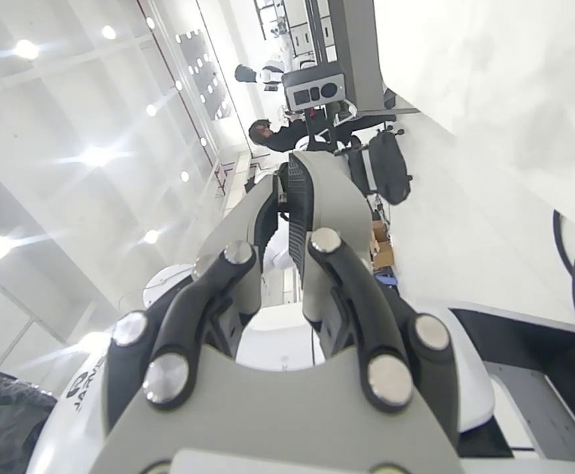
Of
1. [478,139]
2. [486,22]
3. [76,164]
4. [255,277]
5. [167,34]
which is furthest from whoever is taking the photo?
[167,34]

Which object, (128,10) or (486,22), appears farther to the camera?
(128,10)

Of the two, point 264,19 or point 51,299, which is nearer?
point 51,299

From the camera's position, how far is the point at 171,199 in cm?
664.9

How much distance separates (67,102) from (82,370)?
5946mm

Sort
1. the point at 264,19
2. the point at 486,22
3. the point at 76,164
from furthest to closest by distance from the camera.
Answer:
the point at 264,19, the point at 76,164, the point at 486,22

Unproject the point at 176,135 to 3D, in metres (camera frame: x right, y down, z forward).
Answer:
(-2.736, -2.520, 6.830)

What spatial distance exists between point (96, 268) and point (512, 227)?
5687 mm

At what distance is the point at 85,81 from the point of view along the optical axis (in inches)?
191.20

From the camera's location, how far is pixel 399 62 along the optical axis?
1.602 ft

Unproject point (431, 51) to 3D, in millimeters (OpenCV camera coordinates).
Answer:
(205, -262, 371)

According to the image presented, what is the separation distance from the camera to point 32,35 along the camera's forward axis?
4.119m

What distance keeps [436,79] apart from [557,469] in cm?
46.8

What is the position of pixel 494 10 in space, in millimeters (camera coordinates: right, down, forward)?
(195, -212, 238)

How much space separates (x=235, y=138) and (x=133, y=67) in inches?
111.85

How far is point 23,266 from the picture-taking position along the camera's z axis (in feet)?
15.151

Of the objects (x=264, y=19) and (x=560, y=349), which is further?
(x=264, y=19)

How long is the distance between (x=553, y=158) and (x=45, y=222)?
5733 millimetres

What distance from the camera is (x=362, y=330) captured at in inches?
2.86

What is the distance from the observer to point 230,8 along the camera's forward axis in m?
5.645

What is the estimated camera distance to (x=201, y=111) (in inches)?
280.89

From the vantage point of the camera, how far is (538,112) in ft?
0.774

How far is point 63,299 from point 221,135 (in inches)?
188.58
